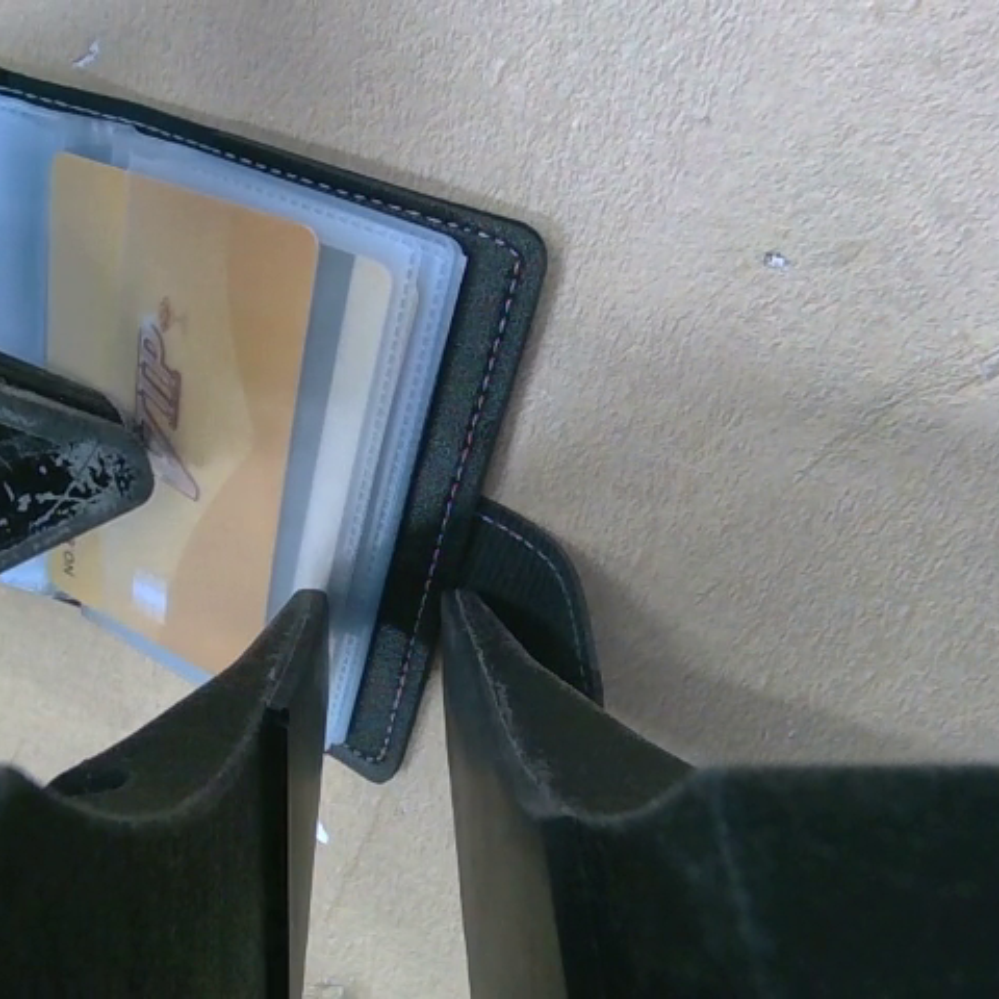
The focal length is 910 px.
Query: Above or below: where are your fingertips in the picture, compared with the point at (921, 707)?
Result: above
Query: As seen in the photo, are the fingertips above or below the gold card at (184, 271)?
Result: below
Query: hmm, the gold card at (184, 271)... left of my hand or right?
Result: left
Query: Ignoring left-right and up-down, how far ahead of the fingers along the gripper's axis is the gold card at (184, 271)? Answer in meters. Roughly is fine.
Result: ~0.04 m
